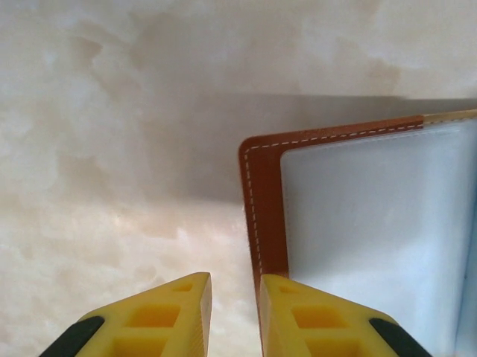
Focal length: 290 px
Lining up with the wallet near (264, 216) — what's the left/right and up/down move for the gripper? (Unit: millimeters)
Right: 10 mm, up: 13 mm
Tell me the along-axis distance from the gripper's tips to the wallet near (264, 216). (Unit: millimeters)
22 mm
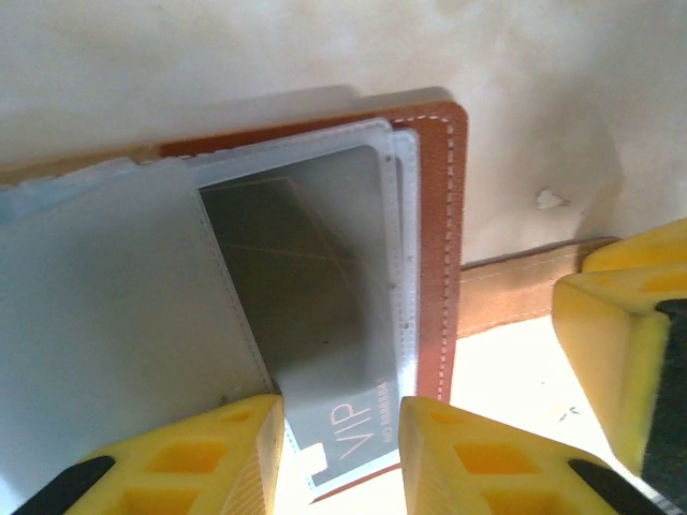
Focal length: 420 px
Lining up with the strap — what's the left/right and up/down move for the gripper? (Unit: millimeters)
Right: 44 mm, up: 14 mm
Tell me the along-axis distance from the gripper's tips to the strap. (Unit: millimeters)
29 mm
